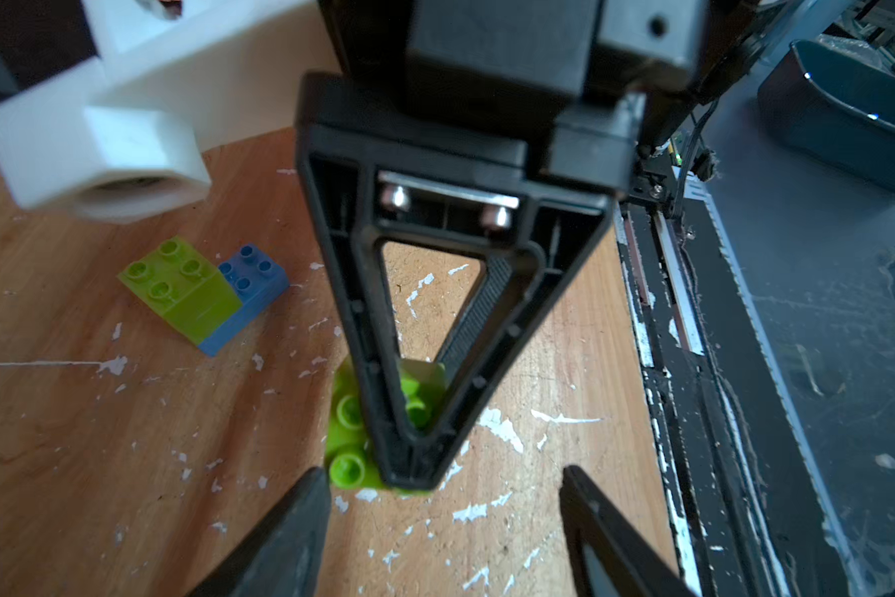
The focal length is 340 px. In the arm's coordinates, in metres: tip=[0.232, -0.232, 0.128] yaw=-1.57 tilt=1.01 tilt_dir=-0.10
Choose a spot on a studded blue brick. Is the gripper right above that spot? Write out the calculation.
Studded blue brick: pixel (254, 274)
Spot straight below the gripper: (441, 482)
Gap right in the image ≈ -0.107 m
Gap up in the image ≈ 0.114 m
Image right, in the arm's axes = (cos(yaw), sin(yaw)) = (cos(-1.57), sin(-1.57)) = (0.001, -1.000)
Image up, in the arm's axes = (-sin(yaw), cos(yaw)) = (1.000, 0.001)
Move = gap right × image right + gap up × image up = -0.107 × (0.001, -1.000) + 0.114 × (1.000, 0.001) = (0.114, 0.107) m
Target = tip + move = (0.232, -0.232) + (0.114, 0.107) = (0.346, -0.125) m
Distance to move = √(0.114² + 0.107²) = 0.156 m
Lined up (within 0.02 m)? 0.156 ≥ 0.02, so no
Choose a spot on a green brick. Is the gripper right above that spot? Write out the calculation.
Green brick: pixel (173, 279)
Spot straight below the gripper: (441, 482)
Gap right in the image ≈ -0.126 m
Gap up in the image ≈ 0.085 m
Image right, in the arm's axes = (cos(yaw), sin(yaw)) = (cos(-1.57), sin(-1.57)) = (0.001, -1.000)
Image up, in the arm's axes = (-sin(yaw), cos(yaw)) = (1.000, 0.001)
Move = gap right × image right + gap up × image up = -0.126 × (0.001, -1.000) + 0.085 × (1.000, 0.001) = (0.085, 0.126) m
Target = tip + move = (0.232, -0.232) + (0.085, 0.126) = (0.317, -0.106) m
Distance to move = √(0.085² + 0.126²) = 0.152 m
Lined up (within 0.02 m)? 0.152 ≥ 0.02, so no
